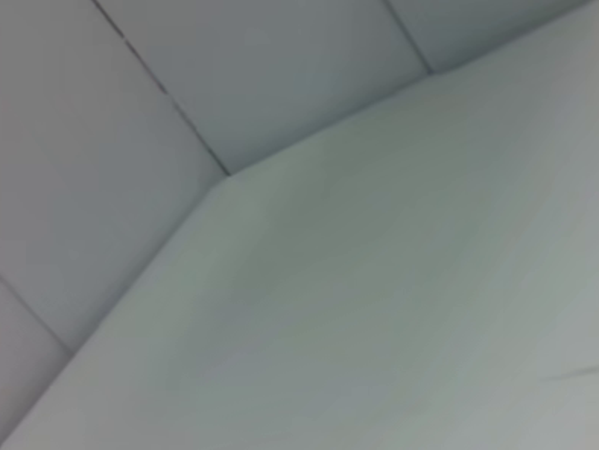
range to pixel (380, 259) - 762 millimetres
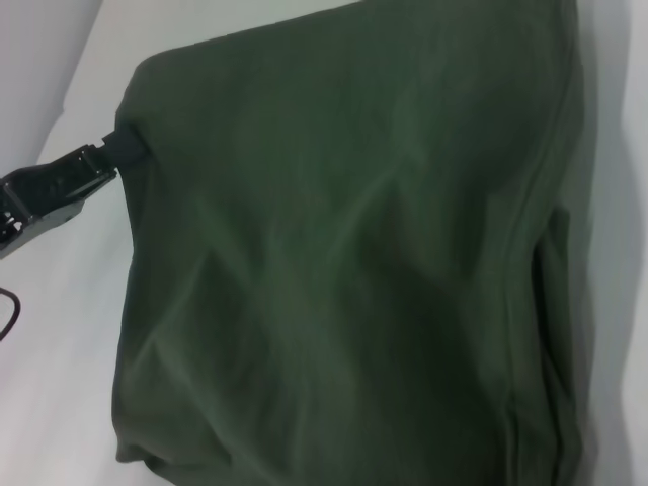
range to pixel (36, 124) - 800 millimetres
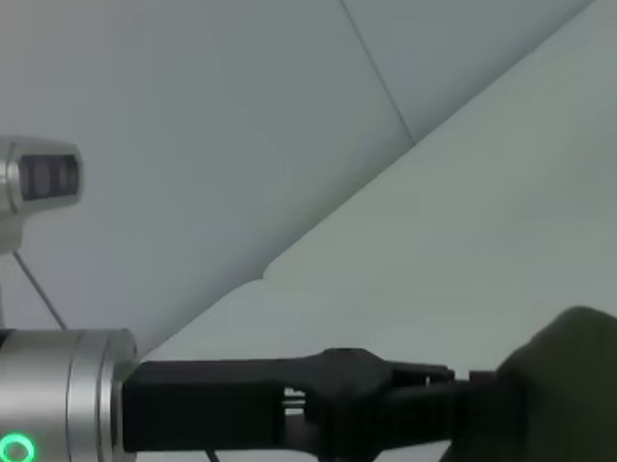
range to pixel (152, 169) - 926 millimetres
